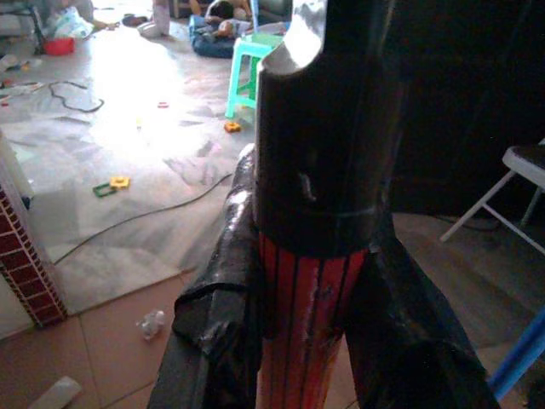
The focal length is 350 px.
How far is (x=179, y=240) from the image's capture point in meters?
1.164

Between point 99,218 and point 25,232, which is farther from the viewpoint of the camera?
point 99,218

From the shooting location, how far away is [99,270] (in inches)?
40.92

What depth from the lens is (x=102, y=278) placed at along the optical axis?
102.1 cm

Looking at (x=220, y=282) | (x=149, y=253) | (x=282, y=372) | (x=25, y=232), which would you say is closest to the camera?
(x=220, y=282)

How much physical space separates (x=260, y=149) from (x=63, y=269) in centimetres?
117.9

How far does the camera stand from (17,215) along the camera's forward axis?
0.724m

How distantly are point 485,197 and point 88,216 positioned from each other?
4.552ft

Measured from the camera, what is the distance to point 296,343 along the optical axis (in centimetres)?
7.6

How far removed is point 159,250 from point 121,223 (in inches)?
7.99

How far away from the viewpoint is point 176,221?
4.056ft

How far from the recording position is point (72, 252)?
3.564 feet

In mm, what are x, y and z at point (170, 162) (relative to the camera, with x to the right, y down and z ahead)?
(-458, -177, 1533)

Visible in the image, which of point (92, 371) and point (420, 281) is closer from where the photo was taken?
point (420, 281)

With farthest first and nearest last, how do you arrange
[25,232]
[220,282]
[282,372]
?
[25,232]
[282,372]
[220,282]

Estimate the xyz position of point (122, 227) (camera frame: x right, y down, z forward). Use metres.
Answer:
(-0.526, 0.085, 1.196)

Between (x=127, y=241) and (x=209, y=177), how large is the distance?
450 millimetres

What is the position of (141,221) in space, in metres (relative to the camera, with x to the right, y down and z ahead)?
(-0.468, 0.069, 1.223)

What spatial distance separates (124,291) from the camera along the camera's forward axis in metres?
0.988

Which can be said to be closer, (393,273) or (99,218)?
(393,273)

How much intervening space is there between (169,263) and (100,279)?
198mm

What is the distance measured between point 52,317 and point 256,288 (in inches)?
40.64

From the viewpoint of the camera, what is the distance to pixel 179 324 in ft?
0.192
